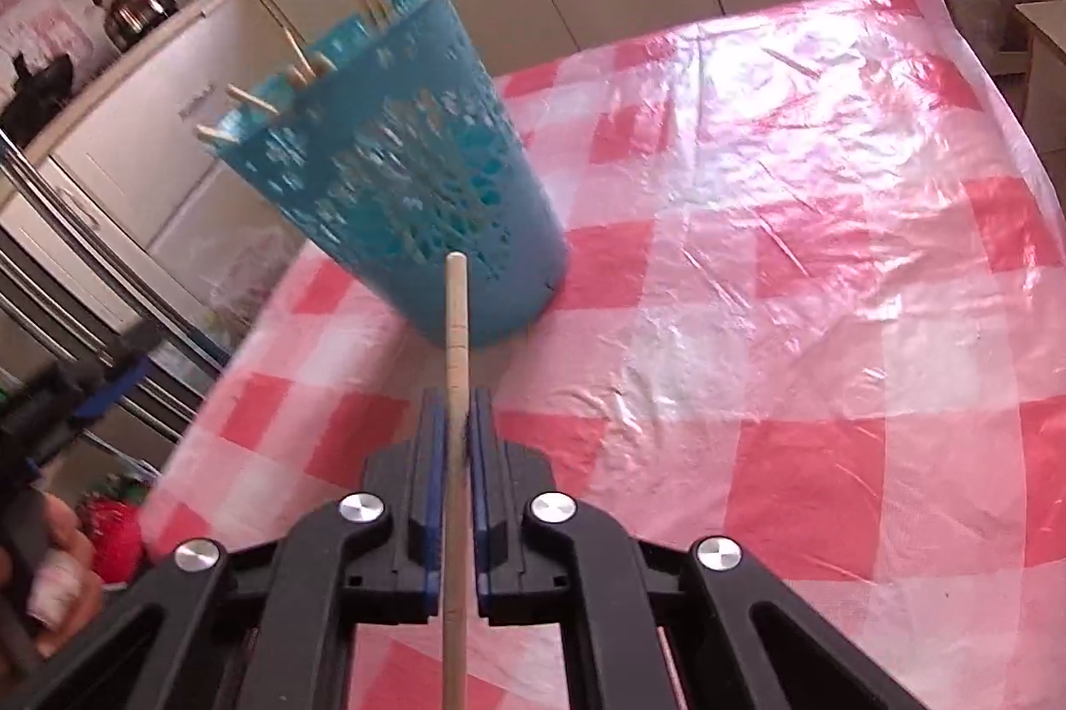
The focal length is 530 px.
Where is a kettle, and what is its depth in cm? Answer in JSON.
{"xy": [136, 6], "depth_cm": 121.2}
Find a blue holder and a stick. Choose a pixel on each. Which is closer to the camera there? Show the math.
Blue holder: pixel (398, 160), depth ≈ 19.3 cm
Stick: pixel (455, 683), depth ≈ 9.6 cm
Comparison: 9.6 < 19.3
Closer to the camera: stick
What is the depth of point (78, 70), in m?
1.32
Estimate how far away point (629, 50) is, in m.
0.39
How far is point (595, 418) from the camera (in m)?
0.20
